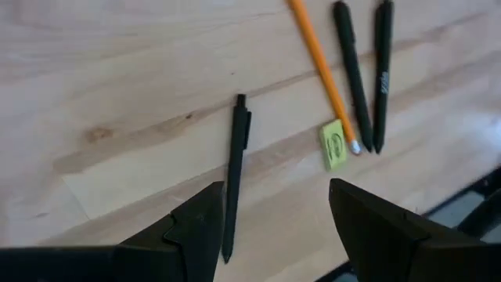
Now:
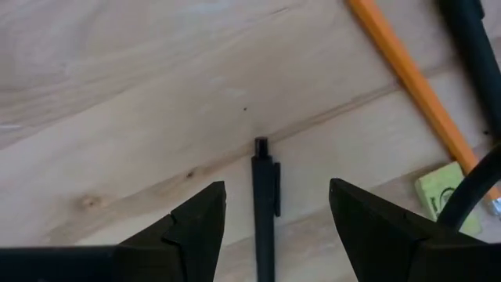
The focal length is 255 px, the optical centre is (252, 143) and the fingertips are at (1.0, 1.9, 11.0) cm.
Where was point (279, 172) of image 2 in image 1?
[250, 118]
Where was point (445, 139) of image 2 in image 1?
[336, 106]
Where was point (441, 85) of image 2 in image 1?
[335, 76]
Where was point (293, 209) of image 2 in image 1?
[254, 144]
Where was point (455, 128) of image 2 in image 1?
[340, 99]
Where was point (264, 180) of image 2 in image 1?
[240, 123]
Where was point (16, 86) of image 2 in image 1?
[49, 26]
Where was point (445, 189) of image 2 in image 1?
[333, 134]
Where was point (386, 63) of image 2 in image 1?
[312, 58]
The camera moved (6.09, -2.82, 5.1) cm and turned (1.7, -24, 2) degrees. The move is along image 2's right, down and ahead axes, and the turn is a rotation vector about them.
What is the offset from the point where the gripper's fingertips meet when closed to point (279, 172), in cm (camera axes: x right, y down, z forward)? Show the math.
Match in image 1: (250, 118)
Lens distortion: small
Corrected for the turn = (250, 118) rotated by (-1.7, 24, -2) degrees = (362, 122)
Parallax in x = 362 - 279 = 83 px
Pixels from centre = 362 - 252 = 110 px
Depth = (focal length * move right - pixels from centre * move ahead) / parallax = (255 * 6.09 - 110 * 5.1) / 83 = (1552.95 - 561) / 83 = 991.95 / 83 = 12.0 cm
Right of the camera = (x - centre x) * depth / focal length = (279 - 252) * 12.0 / 255 = 1.3 cm
Down from the camera = (y - centre y) * depth / focal length = (172 - 143) * 12.0 / 255 = 1.4 cm
From the fingertips = (right, down, depth) - fingertips = (1.3, 1.4, 12.0) - (1.0, 1.9, 11.0) = (0.3, -0.5, 1.0) cm
If I closed now, would that point be between the fingertips? maybe
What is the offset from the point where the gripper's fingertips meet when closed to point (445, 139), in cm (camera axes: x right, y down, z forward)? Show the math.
Match in image 1: (336, 106)
Lens distortion: small
Corrected for the turn = (336, 106) rotated by (-1.7, 24, -2) degrees = (481, 99)
Parallax in y = 99 - 139 = -40 px
Pixels from centre = 99 - 143 = -44 px
Depth = (focal length * move down - pixels from centre * move ahead) / parallax = (255 * (-2.82) - (-44) * 5.1) / (-40) = (-719.1 - (-224.4)) / (-40) = -494.7 / (-40) = 12.4 cm
Right of the camera ~ 9.6 cm
Down from the camera ~ -0.2 cm
From the fingertips = (right, down, depth) - fingertips = (9.6, -0.2, 12.4) - (1.0, 1.9, 11.0) = (8.6, -2.1, 1.4) cm
If I closed now, would that point be between the fingertips? no
